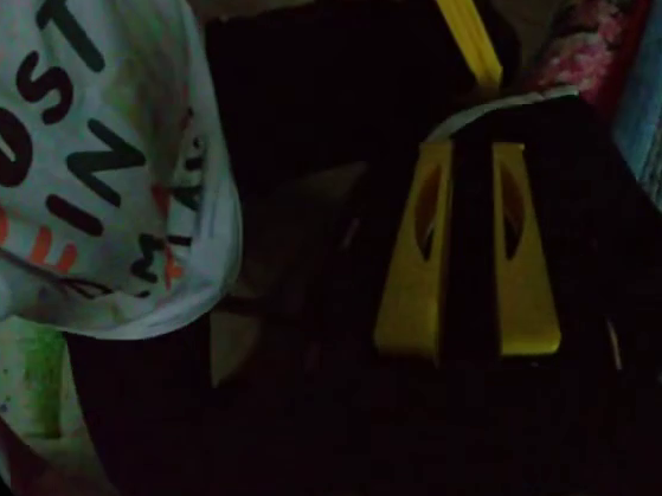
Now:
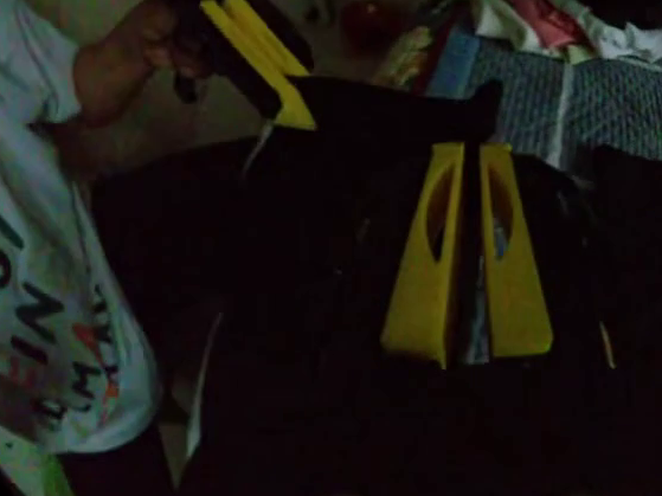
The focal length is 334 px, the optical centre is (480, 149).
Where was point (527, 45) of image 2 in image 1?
out of view
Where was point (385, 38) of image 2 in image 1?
out of view
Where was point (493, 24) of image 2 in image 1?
out of view
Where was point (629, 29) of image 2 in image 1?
out of view
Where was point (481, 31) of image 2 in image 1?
out of view
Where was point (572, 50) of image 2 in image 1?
out of view
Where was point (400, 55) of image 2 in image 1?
out of view
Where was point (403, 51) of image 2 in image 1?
out of view
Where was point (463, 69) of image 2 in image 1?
out of view
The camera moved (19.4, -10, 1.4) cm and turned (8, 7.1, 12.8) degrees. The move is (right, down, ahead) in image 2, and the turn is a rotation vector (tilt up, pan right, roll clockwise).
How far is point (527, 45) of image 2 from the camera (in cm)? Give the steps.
In image 1: out of view, so can't triangulate
Depth ≈ 42.9 cm
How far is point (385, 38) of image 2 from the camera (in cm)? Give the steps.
In image 1: out of view, so can't triangulate
Depth ≈ 131.3 cm
